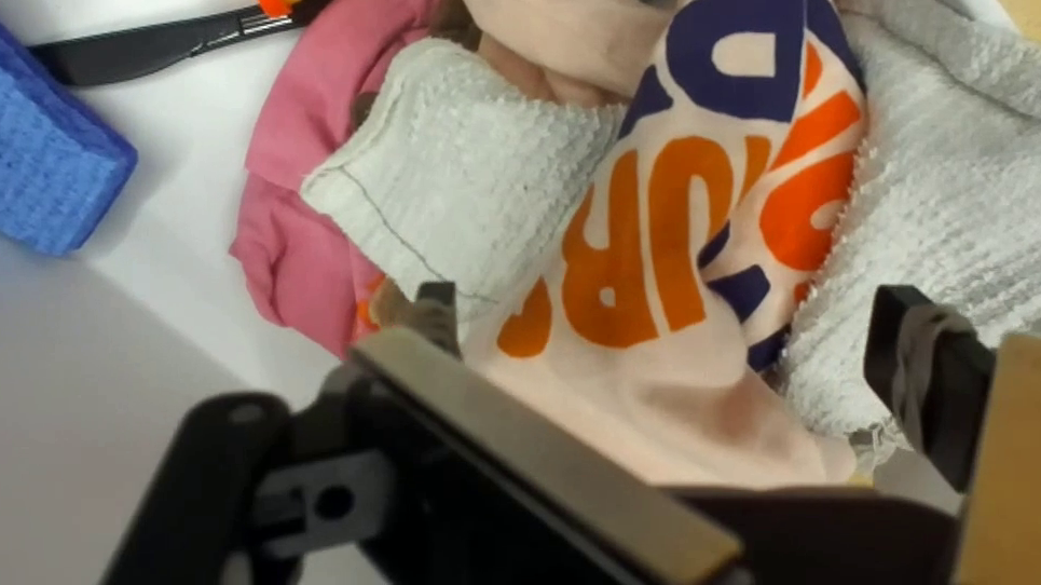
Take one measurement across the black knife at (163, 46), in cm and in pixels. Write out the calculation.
Actual size ≈ 10.6 cm
Edges: (49, 70), (316, 15)
Size in pixels = √((316 − 49)² + (70 − 15)²) = 273 px
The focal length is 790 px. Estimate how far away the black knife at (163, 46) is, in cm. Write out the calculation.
Depth = focal length × actual size / size in pixels = 790 × 10.6 / 273 = 30.7 cm
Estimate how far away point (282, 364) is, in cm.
35.5
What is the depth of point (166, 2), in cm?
30.5
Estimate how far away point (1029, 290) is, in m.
0.178
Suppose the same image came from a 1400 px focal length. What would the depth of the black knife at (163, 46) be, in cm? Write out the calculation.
Depth = focal length × actual size / size in pixels = 1400 × 10.6 / 273 = 54.4 cm
